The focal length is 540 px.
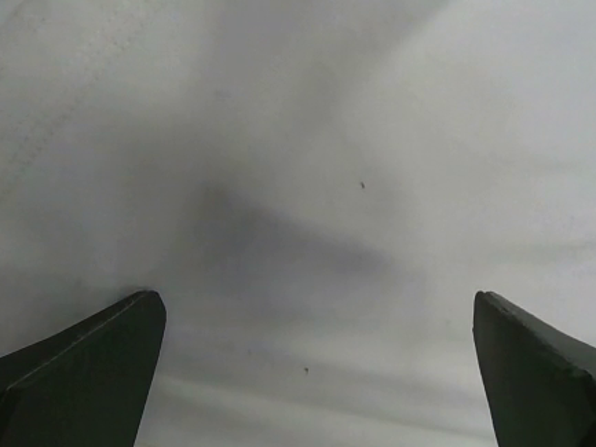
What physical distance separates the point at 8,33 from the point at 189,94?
42 mm

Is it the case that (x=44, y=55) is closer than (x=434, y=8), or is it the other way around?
(x=44, y=55)

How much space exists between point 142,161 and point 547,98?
13.6 centimetres

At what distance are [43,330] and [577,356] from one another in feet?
0.425

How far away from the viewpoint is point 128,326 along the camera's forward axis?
0.128 m

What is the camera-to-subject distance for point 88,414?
10.8 centimetres

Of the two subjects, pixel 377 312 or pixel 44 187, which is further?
pixel 377 312

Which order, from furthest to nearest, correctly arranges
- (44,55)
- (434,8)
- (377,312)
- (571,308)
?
1. (571,308)
2. (377,312)
3. (434,8)
4. (44,55)

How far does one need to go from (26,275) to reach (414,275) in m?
0.116

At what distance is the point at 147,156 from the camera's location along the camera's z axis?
0.144 metres

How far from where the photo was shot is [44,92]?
0.132 m

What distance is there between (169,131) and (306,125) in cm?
3.8

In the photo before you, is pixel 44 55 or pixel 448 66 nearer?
pixel 44 55

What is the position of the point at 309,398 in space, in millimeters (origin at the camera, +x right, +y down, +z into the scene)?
(4, 59, 182)

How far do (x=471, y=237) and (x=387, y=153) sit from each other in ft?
0.155

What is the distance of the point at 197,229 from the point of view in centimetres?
15.3

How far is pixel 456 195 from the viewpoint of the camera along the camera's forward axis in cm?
17.9

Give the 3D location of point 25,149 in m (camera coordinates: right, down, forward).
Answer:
(-0.065, -0.018, 0.134)

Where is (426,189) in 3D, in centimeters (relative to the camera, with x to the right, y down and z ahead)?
(4.2, -1.1, 17.4)

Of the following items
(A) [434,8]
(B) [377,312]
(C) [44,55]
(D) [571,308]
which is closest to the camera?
(C) [44,55]

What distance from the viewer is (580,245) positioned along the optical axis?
20.5 centimetres

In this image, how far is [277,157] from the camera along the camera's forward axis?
0.155 meters

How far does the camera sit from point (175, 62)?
139 mm
